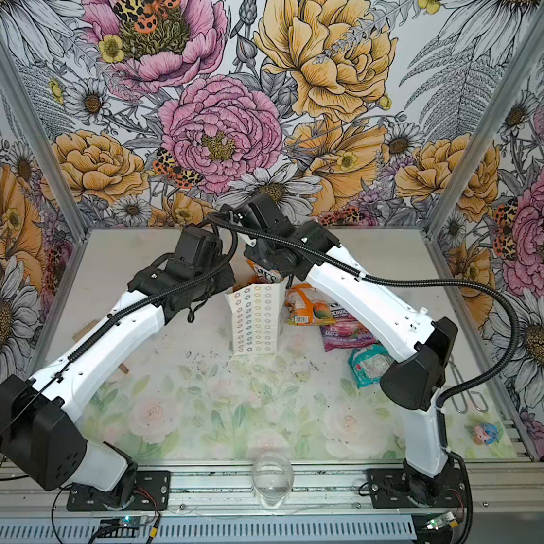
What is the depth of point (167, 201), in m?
1.187
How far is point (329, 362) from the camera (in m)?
0.940
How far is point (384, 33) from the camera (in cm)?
83.3
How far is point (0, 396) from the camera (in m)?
0.422
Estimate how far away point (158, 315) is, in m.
0.528
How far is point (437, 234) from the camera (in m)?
1.262
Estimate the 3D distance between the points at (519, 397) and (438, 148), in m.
0.681
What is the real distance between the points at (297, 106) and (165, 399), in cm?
80.3
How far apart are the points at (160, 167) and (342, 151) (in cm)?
53.1
